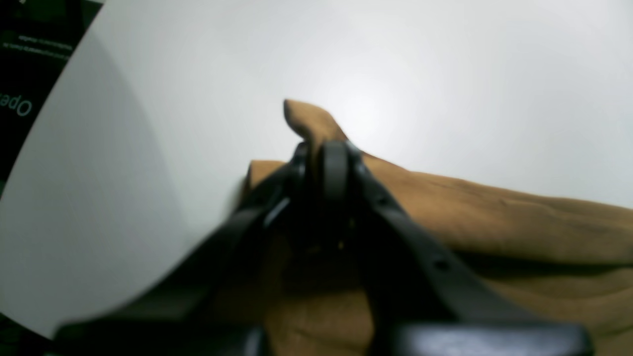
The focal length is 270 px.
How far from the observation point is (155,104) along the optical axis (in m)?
0.21

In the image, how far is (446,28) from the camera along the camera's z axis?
0.893ft

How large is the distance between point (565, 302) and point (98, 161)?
34.8 cm

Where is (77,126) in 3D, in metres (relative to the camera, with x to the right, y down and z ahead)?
(-0.177, -0.040, 0.193)

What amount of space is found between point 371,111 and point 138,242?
0.20m

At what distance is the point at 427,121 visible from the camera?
0.24m

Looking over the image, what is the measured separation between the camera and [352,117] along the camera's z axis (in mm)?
228

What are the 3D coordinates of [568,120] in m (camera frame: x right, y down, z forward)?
(0.246, -0.060, 0.264)

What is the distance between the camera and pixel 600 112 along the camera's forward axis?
27.3 centimetres

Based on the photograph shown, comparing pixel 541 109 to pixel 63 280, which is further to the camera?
pixel 541 109

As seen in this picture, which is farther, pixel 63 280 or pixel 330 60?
pixel 330 60

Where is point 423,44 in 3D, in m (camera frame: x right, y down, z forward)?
(0.099, -0.134, 0.263)

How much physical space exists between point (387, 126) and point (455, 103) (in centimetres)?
7.4

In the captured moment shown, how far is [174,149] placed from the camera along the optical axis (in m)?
0.20

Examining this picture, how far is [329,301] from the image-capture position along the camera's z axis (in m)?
0.17

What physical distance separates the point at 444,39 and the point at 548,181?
0.547 ft

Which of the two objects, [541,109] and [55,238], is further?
[541,109]

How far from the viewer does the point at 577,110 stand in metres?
0.27

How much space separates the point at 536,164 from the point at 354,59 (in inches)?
7.58

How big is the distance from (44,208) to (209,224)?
10.7 centimetres

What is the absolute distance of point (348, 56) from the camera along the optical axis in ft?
0.81
